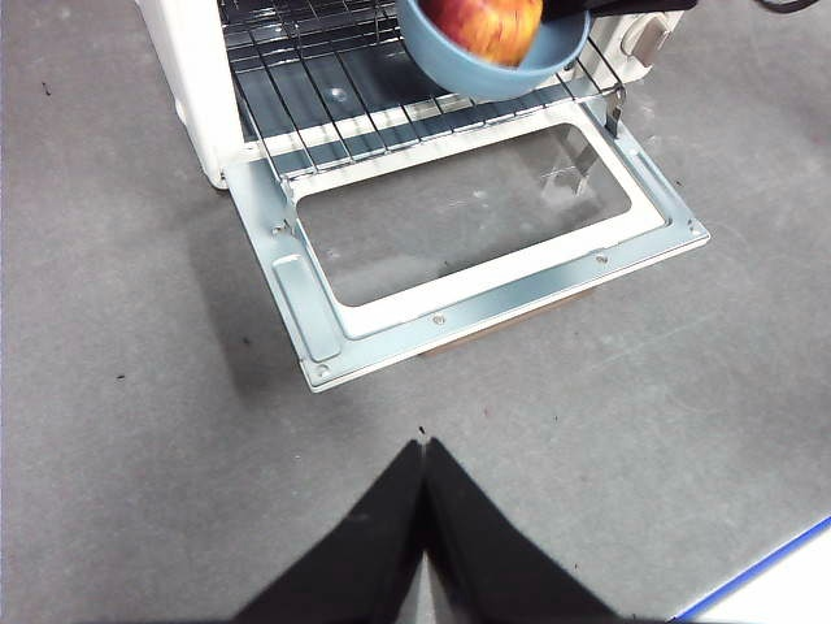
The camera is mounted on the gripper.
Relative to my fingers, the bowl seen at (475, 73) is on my right.
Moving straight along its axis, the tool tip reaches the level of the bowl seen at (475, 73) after 262 millimetres.
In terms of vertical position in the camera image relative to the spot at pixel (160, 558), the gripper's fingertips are further up.
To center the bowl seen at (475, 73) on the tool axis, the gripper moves 28 millimetres right and 81 millimetres up.
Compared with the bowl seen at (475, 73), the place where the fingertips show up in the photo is lower.
